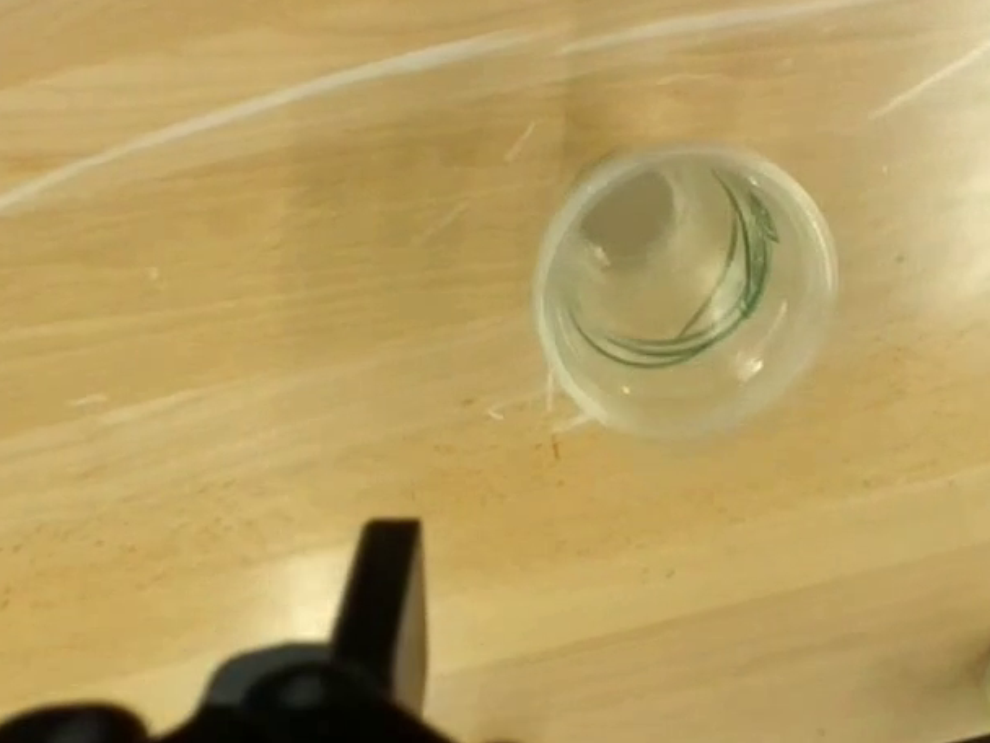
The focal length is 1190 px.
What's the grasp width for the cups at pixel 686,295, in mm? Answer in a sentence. To fit around the cups at pixel 686,295, the fingers should spread 119 millimeters.
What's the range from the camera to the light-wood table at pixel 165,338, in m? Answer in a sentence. Seen from the camera, the light-wood table at pixel 165,338 lies at a depth of 0.489 meters.
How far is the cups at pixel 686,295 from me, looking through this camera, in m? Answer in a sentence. From the lens, the cups at pixel 686,295 is about 0.500 meters away.
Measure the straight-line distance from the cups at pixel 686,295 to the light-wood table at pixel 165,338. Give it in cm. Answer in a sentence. As the crow flies, the cups at pixel 686,295 to the light-wood table at pixel 165,338 is 21.5 centimeters.
